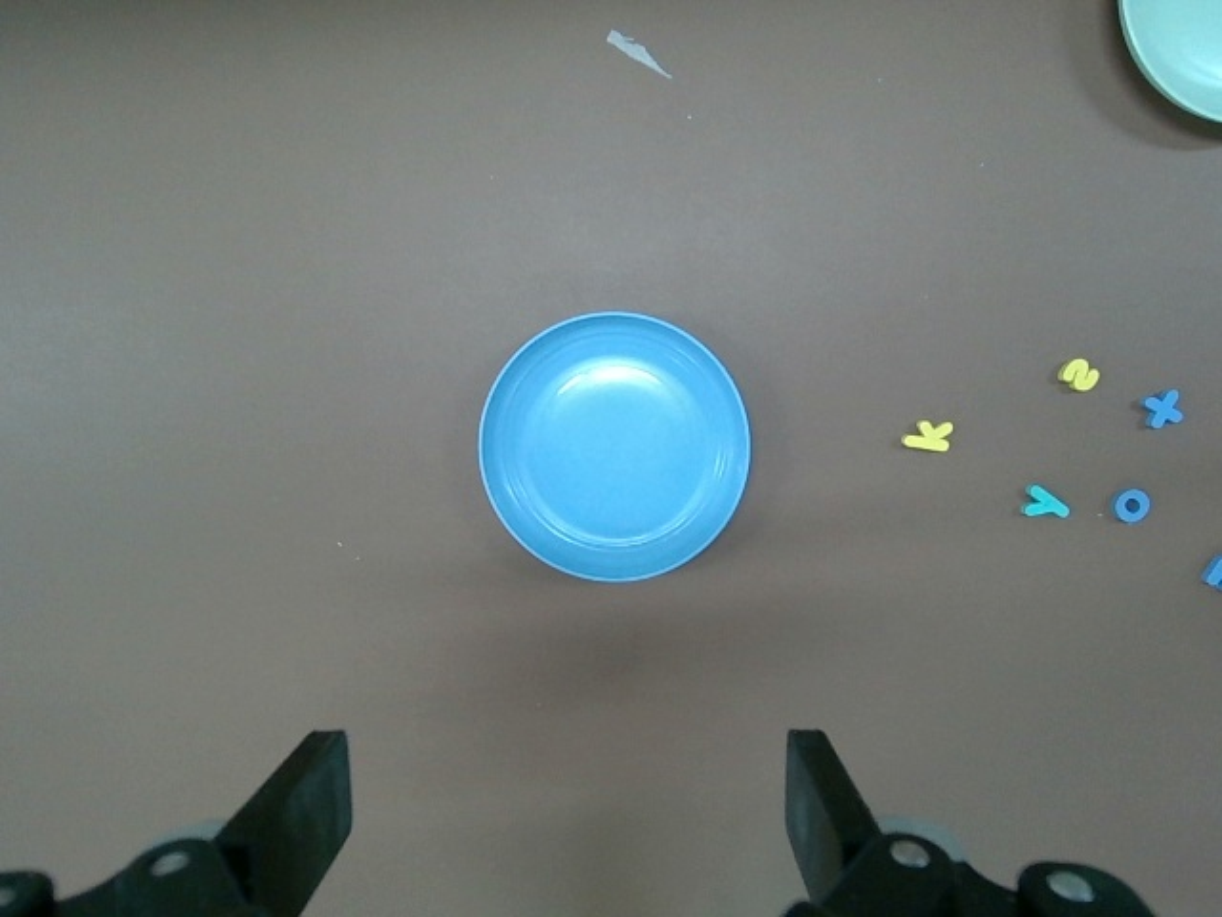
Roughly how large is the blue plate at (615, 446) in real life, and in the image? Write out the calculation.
Actual size ~ 19.8 cm
Edge pixels: (478, 447), (751, 447)
Size in pixels = 751 - 478 = 273 px
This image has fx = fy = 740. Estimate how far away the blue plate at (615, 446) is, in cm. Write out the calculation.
Depth = focal length * actual size / size in pixels = 740 * 19.8 / 273 = 53.7 cm
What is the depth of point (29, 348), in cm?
57.0
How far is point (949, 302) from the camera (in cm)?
54.2
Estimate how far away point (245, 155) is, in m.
0.55
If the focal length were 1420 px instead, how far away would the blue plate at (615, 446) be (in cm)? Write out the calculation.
Depth = focal length * actual size / size in pixels = 1420 * 19.8 / 273 = 103.0 cm
